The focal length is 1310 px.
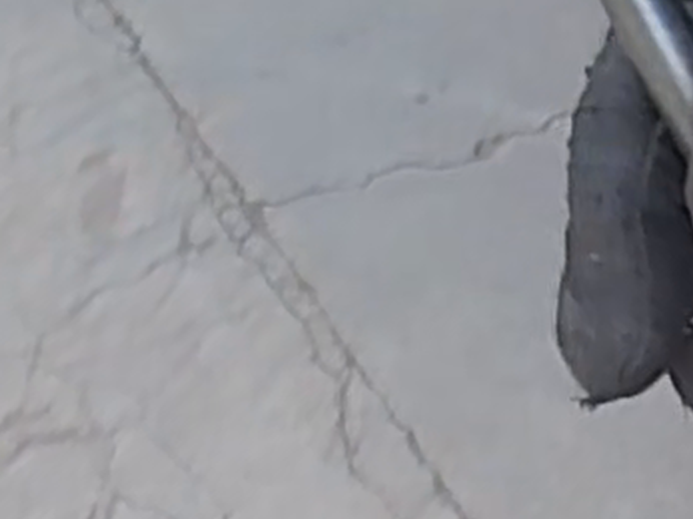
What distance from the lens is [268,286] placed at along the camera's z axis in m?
1.804

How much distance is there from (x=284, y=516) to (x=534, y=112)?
81.4 cm

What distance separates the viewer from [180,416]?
1.663 meters

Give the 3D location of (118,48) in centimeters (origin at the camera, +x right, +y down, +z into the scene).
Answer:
(-37.5, -34.9, 218.7)

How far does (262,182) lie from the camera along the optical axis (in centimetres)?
195.0

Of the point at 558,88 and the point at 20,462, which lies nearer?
the point at 20,462

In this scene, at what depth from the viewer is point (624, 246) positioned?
261mm

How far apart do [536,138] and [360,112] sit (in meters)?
0.280

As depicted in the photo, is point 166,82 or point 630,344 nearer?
point 630,344

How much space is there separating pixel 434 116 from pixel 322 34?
0.803ft

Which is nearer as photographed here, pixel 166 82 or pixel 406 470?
pixel 406 470

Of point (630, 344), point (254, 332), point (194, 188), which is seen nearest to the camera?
point (630, 344)

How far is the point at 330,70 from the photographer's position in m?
2.090

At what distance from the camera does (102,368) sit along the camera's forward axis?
172.1 centimetres

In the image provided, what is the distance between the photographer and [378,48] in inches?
84.49

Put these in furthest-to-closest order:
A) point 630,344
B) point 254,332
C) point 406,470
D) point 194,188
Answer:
point 194,188, point 254,332, point 406,470, point 630,344

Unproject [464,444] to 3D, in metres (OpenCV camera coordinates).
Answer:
(0.144, 0.226, 1.594)

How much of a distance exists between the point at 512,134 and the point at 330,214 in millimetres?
326

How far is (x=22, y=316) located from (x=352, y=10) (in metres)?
0.865

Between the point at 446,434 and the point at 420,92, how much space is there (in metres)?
0.684

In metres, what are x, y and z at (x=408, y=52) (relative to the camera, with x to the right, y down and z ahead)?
(0.103, -0.342, 2.155)

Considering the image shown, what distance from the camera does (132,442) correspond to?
164.4cm

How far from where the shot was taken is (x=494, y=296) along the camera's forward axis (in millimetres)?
1752
